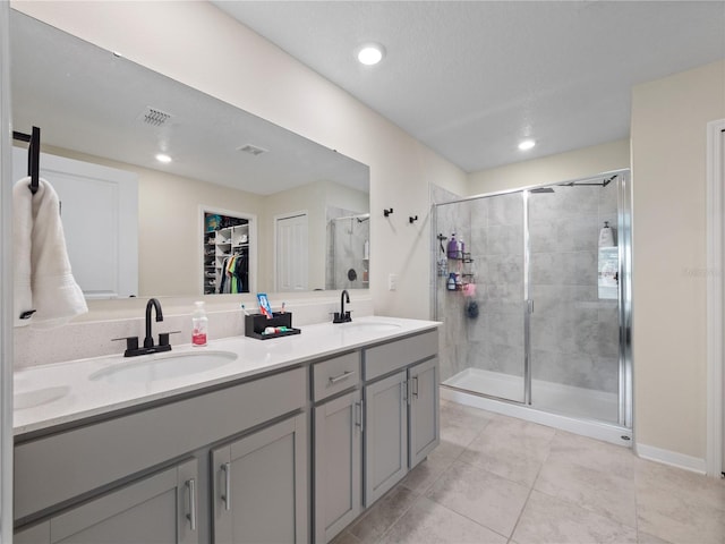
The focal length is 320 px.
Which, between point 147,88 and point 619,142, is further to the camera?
point 619,142

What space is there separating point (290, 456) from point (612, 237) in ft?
10.6

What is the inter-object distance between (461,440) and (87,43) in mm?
2924

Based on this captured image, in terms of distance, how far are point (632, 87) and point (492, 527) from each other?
282 cm

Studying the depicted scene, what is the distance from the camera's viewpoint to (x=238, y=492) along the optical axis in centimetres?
101

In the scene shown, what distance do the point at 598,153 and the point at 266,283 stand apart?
3.39m

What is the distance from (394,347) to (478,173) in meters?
3.05

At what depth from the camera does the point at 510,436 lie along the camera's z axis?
241 cm

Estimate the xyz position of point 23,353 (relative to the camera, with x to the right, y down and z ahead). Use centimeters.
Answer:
(-109, 26, 104)

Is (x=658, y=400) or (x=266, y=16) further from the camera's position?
(x=658, y=400)

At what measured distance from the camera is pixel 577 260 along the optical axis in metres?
3.18

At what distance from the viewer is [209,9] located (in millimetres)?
1524

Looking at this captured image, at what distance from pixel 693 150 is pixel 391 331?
2.17 m

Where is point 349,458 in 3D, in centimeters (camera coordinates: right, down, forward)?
(-6, 81, 141)

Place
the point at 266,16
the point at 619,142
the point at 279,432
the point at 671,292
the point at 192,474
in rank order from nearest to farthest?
the point at 192,474 → the point at 279,432 → the point at 266,16 → the point at 671,292 → the point at 619,142

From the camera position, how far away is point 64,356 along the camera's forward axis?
1121 mm

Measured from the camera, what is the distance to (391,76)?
209 cm

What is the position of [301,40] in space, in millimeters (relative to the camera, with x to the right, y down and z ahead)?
(-330, -1260, 1760)

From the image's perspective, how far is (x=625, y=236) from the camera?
7.87ft

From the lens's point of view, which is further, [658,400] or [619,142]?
[619,142]

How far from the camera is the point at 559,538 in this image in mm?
1457

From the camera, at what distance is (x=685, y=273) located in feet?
6.59

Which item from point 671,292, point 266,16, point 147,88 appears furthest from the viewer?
point 671,292
